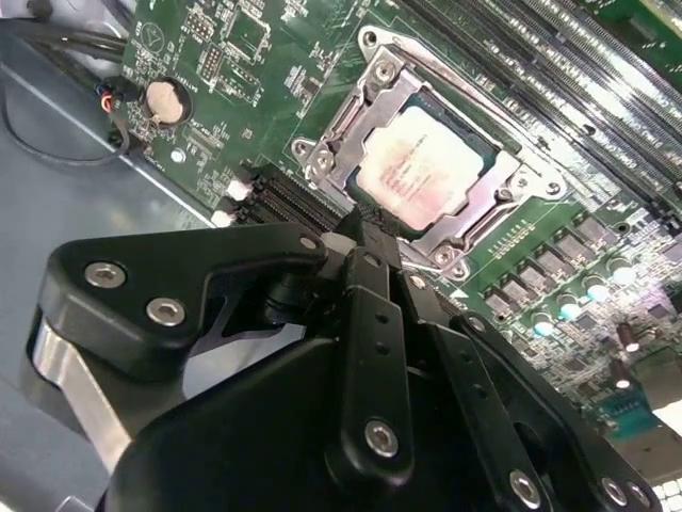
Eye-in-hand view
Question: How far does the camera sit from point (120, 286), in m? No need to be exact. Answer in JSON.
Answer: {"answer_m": 0.07}

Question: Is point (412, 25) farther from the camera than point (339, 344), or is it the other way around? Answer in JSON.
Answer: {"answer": "point (412, 25)"}

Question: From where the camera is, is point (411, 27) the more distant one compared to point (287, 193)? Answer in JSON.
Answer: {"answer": false}

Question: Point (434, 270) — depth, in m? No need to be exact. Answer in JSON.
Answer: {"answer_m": 0.20}

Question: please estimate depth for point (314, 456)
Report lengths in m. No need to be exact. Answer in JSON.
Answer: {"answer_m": 0.06}

